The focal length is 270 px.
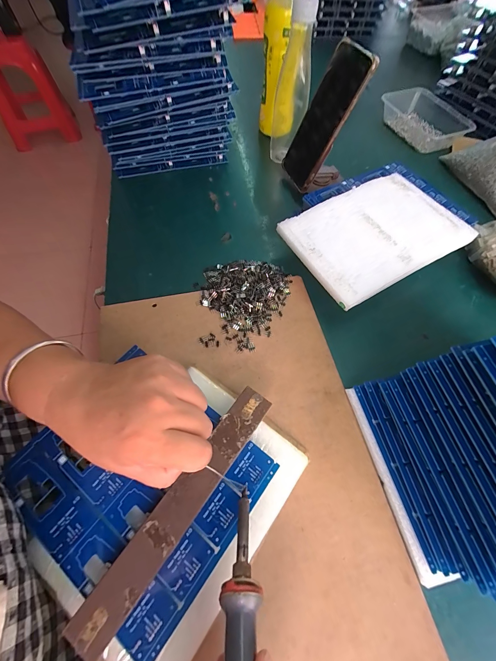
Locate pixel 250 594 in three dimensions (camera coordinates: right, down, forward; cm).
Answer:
(0.2, 16.3, 16.9)

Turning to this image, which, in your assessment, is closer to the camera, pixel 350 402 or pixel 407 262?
pixel 350 402

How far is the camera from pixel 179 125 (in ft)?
1.409

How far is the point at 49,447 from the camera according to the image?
9.85 inches

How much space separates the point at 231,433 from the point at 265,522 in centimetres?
8.0

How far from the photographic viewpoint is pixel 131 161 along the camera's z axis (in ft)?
1.540

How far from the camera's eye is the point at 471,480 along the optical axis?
208 millimetres

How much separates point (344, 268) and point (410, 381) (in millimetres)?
149

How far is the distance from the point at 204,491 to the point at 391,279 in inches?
11.66

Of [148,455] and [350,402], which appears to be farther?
[350,402]

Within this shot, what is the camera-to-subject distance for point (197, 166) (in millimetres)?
499

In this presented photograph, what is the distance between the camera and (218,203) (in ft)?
1.486

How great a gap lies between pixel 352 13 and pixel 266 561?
1161 millimetres

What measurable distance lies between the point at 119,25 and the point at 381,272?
0.429 meters

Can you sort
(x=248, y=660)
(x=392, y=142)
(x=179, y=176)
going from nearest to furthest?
(x=248, y=660), (x=179, y=176), (x=392, y=142)

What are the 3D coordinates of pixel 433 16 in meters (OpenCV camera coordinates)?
(0.485, -0.823, 0.716)

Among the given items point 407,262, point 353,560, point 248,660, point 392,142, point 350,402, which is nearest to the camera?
point 248,660

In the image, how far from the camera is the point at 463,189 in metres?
0.496

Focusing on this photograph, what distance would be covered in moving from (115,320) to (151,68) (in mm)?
345

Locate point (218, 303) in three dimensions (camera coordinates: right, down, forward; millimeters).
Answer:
(-38, -35, 348)

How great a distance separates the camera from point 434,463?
0.764 feet

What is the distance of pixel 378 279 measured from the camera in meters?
0.321
